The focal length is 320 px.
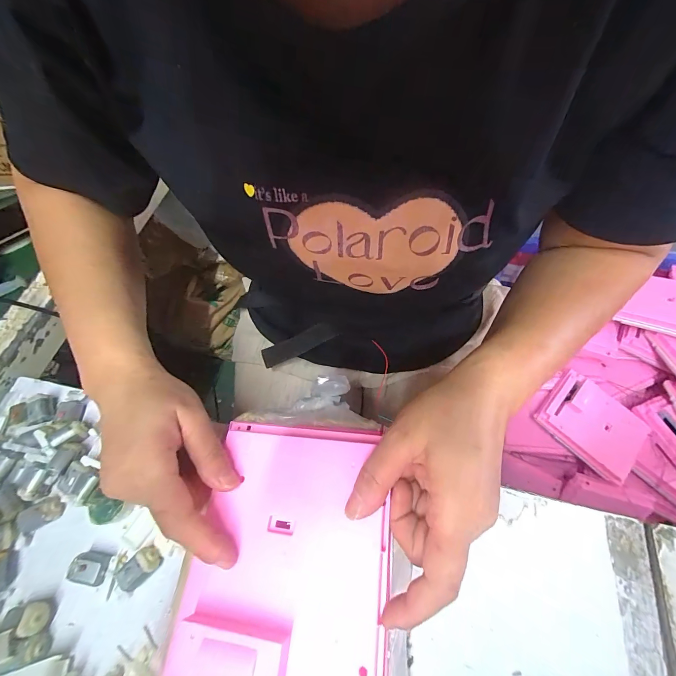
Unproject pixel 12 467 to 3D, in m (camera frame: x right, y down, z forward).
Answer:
(-0.292, 0.116, 0.287)

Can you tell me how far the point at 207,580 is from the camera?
0.198 meters

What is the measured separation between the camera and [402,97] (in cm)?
14.8

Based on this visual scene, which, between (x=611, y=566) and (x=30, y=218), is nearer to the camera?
(x=611, y=566)

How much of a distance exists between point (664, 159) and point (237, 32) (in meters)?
0.234

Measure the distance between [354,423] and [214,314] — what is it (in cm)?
76.1

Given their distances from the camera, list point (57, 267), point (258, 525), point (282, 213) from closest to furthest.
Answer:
point (282, 213) → point (258, 525) → point (57, 267)

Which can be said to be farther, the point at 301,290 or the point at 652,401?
the point at 652,401

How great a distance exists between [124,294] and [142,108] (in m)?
0.140

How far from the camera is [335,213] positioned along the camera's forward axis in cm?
17.8

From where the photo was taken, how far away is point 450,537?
0.555ft

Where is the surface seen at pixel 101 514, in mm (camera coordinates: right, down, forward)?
(-198, 148, 269)

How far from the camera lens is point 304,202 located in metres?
0.175

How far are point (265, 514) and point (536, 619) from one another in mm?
205

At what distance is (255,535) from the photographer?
207 mm

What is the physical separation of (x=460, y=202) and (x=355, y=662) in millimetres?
256

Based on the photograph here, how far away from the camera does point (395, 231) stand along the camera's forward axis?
19.1 cm

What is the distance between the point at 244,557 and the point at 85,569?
0.152 m

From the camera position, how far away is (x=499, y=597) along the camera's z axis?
23.3cm

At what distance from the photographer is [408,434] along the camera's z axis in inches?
7.74

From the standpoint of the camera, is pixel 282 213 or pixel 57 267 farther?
pixel 57 267

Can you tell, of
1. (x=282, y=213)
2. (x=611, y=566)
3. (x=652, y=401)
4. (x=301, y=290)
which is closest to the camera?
(x=282, y=213)

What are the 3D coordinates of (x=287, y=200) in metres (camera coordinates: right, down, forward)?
(-0.028, -0.075, 0.175)
